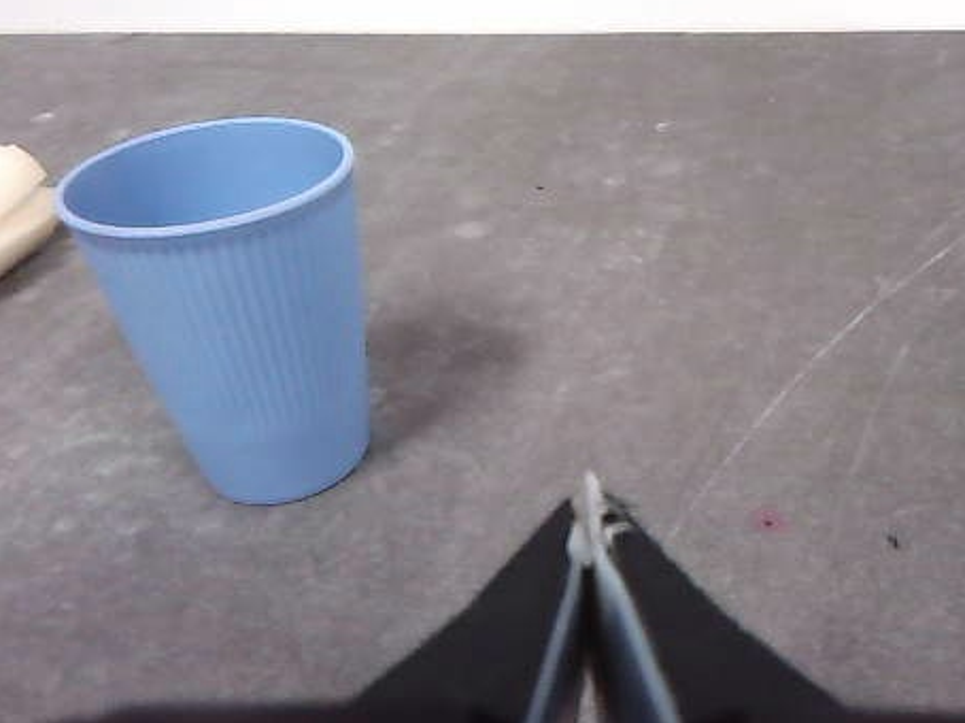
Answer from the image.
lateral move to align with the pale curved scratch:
right by 88 mm
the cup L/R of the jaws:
left
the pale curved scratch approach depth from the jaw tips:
224 mm
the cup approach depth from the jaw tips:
132 mm
